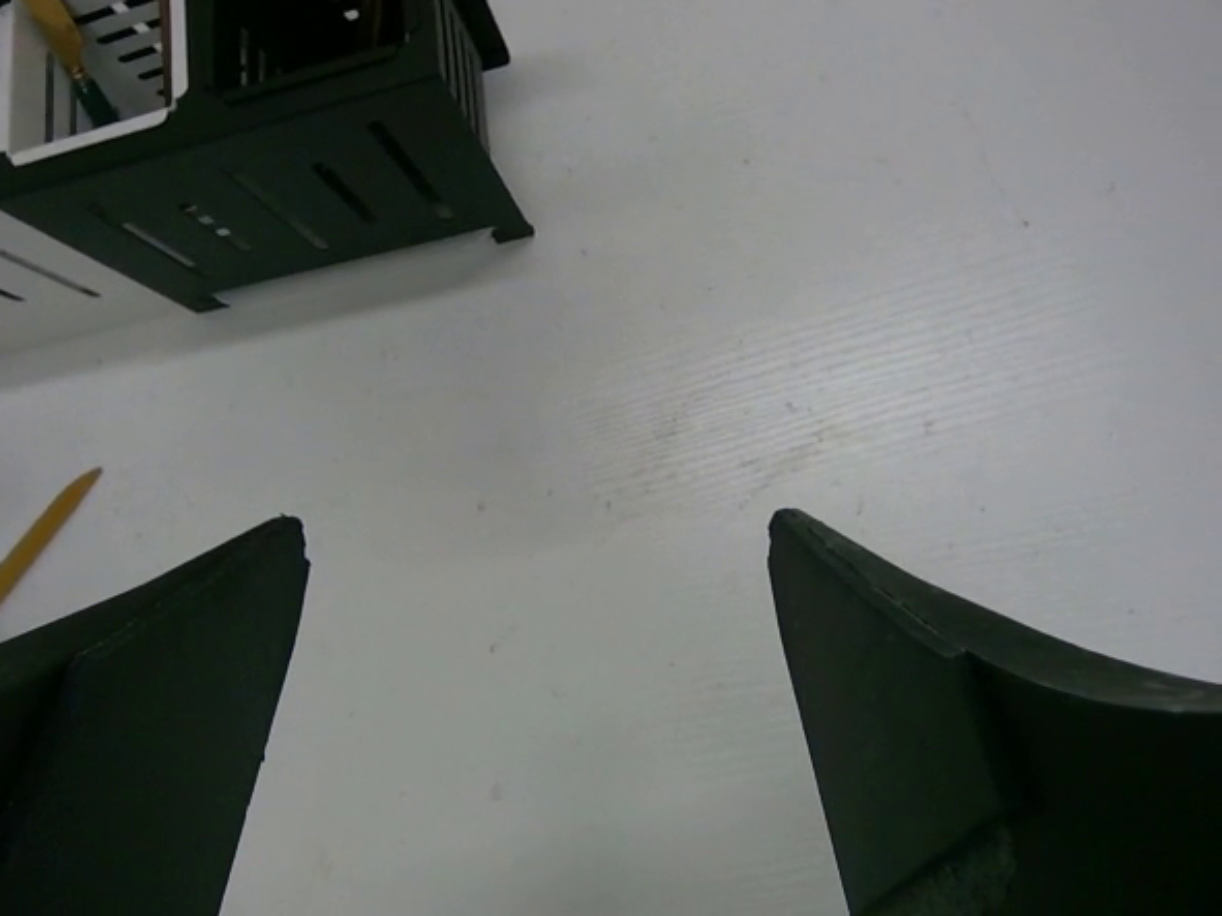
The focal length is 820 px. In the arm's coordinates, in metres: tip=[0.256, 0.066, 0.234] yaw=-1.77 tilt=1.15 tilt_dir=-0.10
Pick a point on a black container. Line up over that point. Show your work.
Black container: at (323, 139)
Where the gripper would land: (671, 598)
Gap right in the picture ≈ -0.107 m
Gap up in the picture ≈ 0.162 m
Picture right, in the arm's axes = (cos(yaw), sin(yaw)) = (cos(-1.77), sin(-1.77)) = (-0.198, -0.980)
Picture up, in the arm's axes = (-sin(yaw), cos(yaw)) = (0.980, -0.198)
Move = gap right · picture right + gap up · picture up = -0.107 · (-0.198, -0.980) + 0.162 · (0.980, -0.198) = (0.180, 0.073) m
Goal = tip + move = (0.256, 0.066) + (0.180, 0.073) = (0.436, 0.139) m
Distance to move = √(0.180² + 0.073²) = 0.194 m
Lined up to begin with (within 0.02 m)? 0.194 ≥ 0.02, so no
